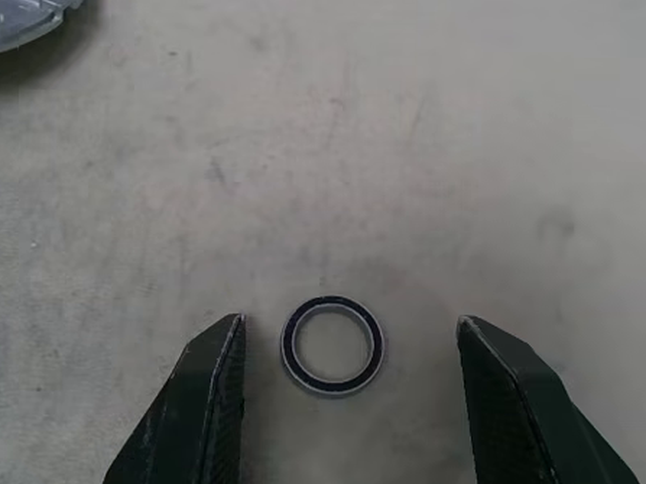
Operator: Find the real distance, not the image one, between point (29,390) and point (351,228). Use a full sentence.
Robot: Measured in 3D, the distance from point (29,390) to point (351,228) is 71 mm.
Operator: hey which is further back, point (351,228) or point (29,390)
Use a full sentence.
Robot: Between point (351,228) and point (29,390), the more distant from the lens is point (351,228).
Operator: Using depth, how far is point (471,403) from point (26,416)? Use a full sentence.
Robot: Measured point to point, point (471,403) and point (26,416) are 74 mm apart.
Operator: Give me the direct distance from point (349,366) to point (551,455). Use a full sentence.
Robot: The straight-line distance between point (349,366) and point (551,455) is 46 mm.
Operator: Which one is farther, camera-wise: point (26,416) or point (625,265)? Use a full sentence.
Robot: Between point (625,265) and point (26,416), the one that lies farther from the camera is point (625,265).
Operator: What is the range offset of point (349,366) behind point (551,455)? Use a full sentence.
Robot: Behind point (551,455), at a greater camera distance, sits point (349,366), by 40 mm.
